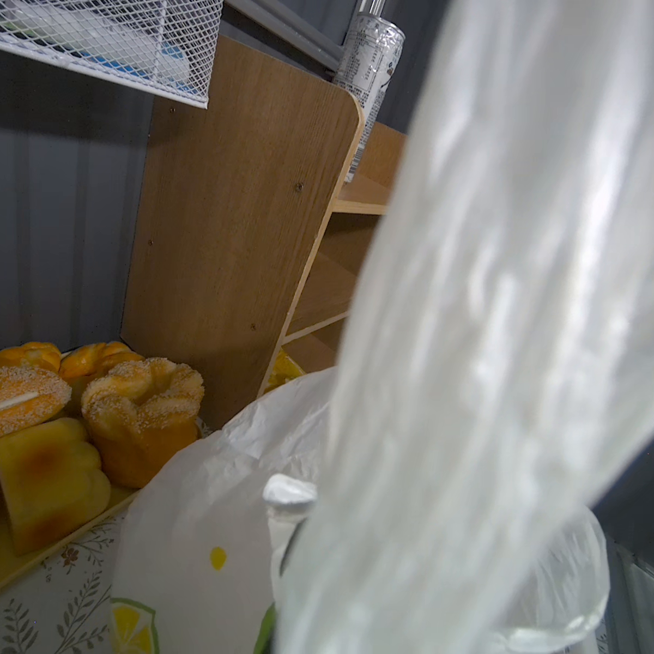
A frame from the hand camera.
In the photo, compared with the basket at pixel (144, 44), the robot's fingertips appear lower.
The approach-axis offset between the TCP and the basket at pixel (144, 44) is 11.5 in.
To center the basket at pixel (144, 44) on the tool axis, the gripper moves 5.3 in to the left and 5.7 in up.
